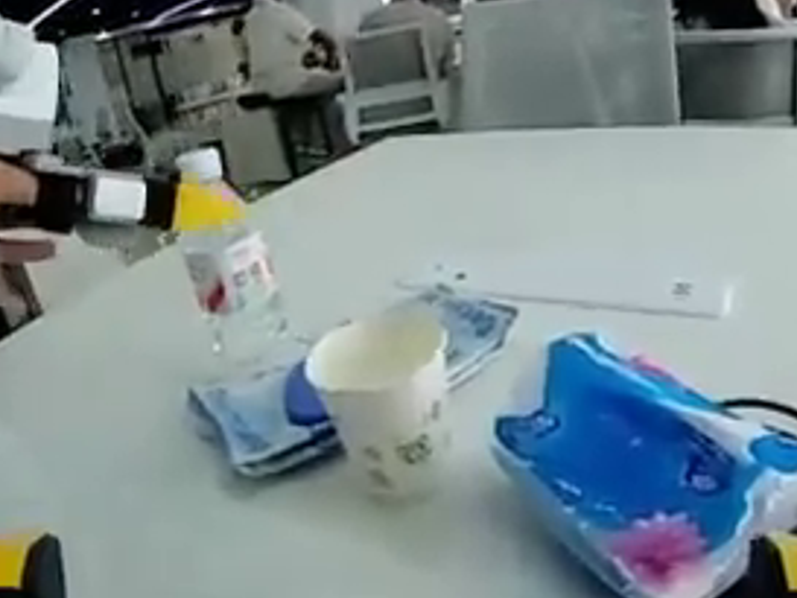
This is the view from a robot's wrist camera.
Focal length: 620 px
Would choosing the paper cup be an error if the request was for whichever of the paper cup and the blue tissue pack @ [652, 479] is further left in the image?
no
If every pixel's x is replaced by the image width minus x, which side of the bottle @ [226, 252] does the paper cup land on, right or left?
left
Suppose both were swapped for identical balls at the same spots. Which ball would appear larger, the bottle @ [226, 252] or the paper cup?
the paper cup
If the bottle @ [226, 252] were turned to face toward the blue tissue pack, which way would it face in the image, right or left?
right
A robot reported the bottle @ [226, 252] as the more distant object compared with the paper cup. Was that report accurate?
yes
